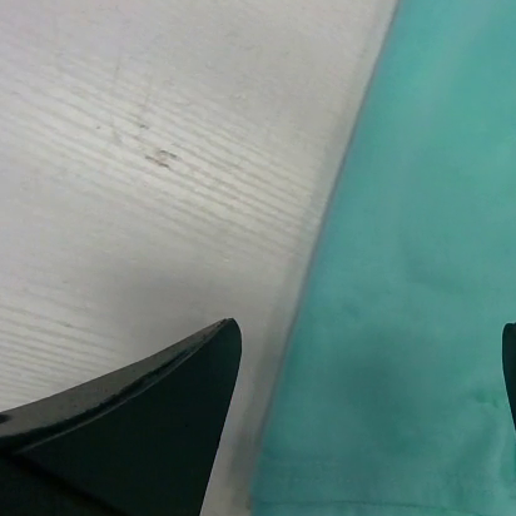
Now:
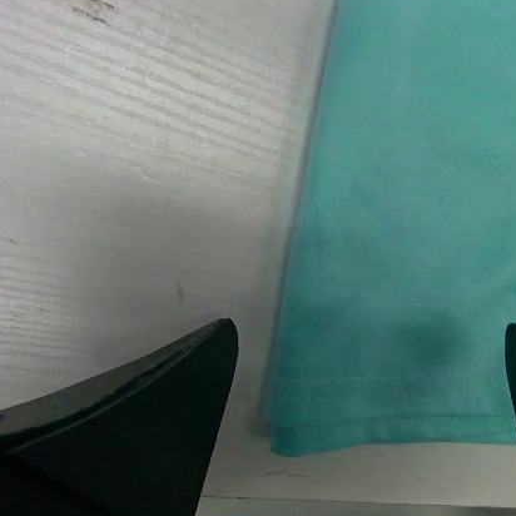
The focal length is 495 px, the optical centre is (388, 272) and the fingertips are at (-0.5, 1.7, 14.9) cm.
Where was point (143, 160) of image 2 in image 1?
[178, 269]
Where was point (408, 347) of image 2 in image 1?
[379, 439]
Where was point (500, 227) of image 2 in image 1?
[466, 341]
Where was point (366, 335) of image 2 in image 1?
[343, 426]
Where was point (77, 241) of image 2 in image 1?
[118, 328]
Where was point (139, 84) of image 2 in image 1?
[185, 212]
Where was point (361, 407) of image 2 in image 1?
[333, 490]
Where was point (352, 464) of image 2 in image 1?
out of view
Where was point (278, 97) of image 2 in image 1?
[291, 226]
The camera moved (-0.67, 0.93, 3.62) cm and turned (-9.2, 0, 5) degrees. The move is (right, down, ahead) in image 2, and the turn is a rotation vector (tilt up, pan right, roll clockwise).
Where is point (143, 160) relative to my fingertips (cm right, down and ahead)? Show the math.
Match in image 1: (178, 269)
Lens distortion: small
With the camera's turn undone = (178, 269) rotated by (9.2, 0, -5) degrees = (173, 208)
Parallax in y = 208 - 160 = 48 px
Pixels from centre = 208 - 272 = -64 px
Depth = (focal length * move down - pixels from centre * move ahead) / parallax = (495 * 0.93 - (-64) * 3.62) / 48 = (460.35 - (-231.68)) / 48 = 692.03 / 48 = 14.4 cm
Right of the camera = (x - centre x) * depth / focal length = (143 - 388) * 14.4 / 495 = -7.1 cm
Down from the camera = (y - centre y) * depth / focal length = (160 - 272) * 14.4 / 495 = -3.3 cm
Offset = (right, down, depth) - fingertips = (-7.1, -3.3, 14.4) - (-0.5, 1.7, 14.9) = (-6.6, -5.0, -0.5) cm
Between the fingers? no
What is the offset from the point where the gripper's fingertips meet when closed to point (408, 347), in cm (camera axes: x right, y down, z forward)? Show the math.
Match in image 1: (379, 439)
Lens distortion: small
With the camera's turn undone = (379, 439) rotated by (9.2, 0, -5) degrees = (390, 355)
Parallax in x = 390 - 408 = -18 px
Pixels from centre = 390 - 388 = 2 px
Depth = (focal length * move right - pixels from centre * move ahead) / parallax = (495 * (-0.67) - 2 * 3.62) / (-18) = (-331.65 - 7.24) / (-18) = -338.89 / (-18) = 18.8 cm
Right of the camera = (x - centre x) * depth / focal length = (408 - 388) * 18.8 / 495 = 0.8 cm
Down from the camera = (y - centre y) * depth / focal length = (347 - 272) * 18.8 / 495 = 2.8 cm
Offset = (right, down, depth) - fingertips = (0.8, 2.8, 18.8) - (-0.5, 1.7, 14.9) = (1.3, 1.1, 3.9) cm
Between the fingers? no
